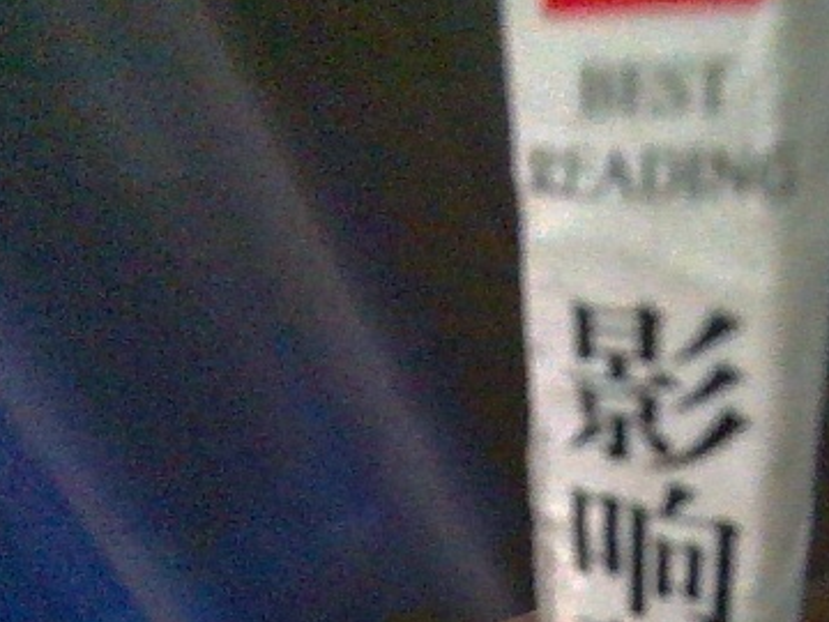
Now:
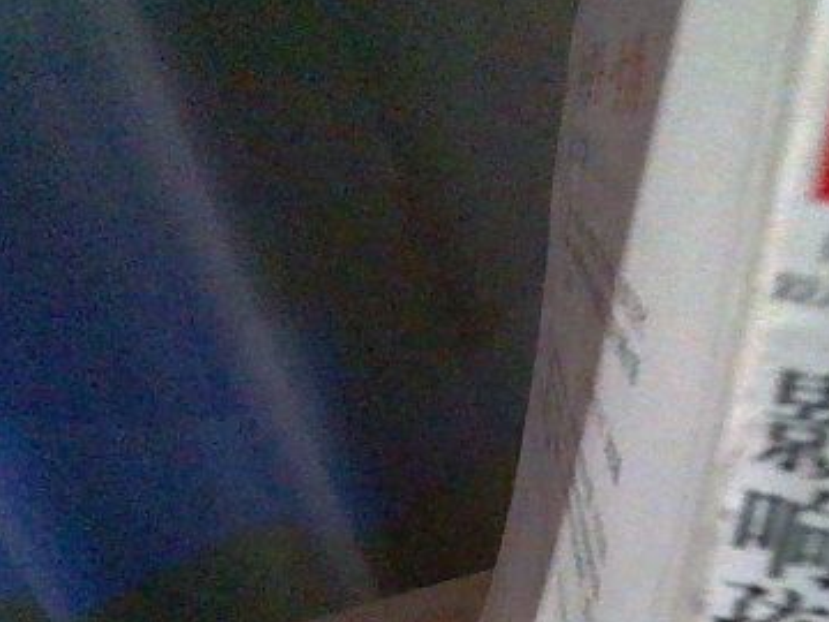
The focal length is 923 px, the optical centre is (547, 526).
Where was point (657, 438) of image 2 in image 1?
moved
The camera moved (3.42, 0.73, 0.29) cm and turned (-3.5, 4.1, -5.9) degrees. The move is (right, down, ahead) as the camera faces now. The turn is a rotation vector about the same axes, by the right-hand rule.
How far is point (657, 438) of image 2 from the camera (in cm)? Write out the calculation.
Match in image 1: it moved, so can't triangulate
Depth ≈ 7.2 cm
